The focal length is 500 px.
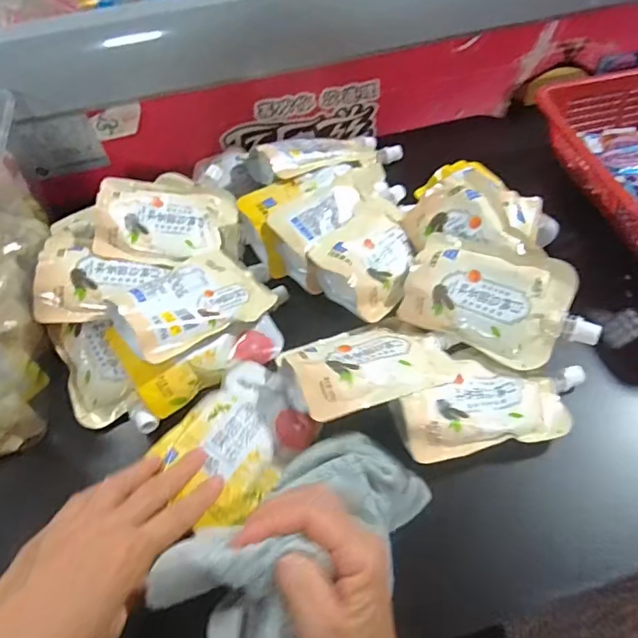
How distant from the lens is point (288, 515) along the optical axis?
27.3 centimetres

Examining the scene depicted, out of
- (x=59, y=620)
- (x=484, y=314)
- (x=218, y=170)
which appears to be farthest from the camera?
(x=218, y=170)

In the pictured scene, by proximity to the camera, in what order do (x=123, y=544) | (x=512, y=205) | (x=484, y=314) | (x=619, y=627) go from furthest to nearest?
(x=619, y=627)
(x=512, y=205)
(x=484, y=314)
(x=123, y=544)

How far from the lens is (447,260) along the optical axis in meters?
0.42

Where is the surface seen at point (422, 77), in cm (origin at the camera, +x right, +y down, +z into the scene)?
(11.7, -27.4, 56.0)

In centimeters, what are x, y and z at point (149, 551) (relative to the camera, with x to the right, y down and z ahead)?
(-9.4, 12.9, 28.3)

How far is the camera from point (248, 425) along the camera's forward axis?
0.38 metres

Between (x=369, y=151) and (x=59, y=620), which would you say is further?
(x=369, y=151)

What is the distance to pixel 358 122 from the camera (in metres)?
0.58

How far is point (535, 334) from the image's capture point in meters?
0.39

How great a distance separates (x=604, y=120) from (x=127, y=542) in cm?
62.0

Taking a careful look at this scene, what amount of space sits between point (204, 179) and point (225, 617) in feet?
1.30

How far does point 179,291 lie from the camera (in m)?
0.41

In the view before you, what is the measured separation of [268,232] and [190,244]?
0.259 feet

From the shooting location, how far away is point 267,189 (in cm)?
47.6

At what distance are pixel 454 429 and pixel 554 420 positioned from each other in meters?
0.08

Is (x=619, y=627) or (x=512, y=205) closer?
(x=512, y=205)

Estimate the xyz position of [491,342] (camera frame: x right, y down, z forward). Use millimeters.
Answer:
(138, 19, 397)

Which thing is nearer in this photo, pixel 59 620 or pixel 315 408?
pixel 59 620

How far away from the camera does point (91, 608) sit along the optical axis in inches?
9.95

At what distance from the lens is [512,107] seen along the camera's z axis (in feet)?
2.02

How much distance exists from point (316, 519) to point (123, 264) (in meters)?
0.29
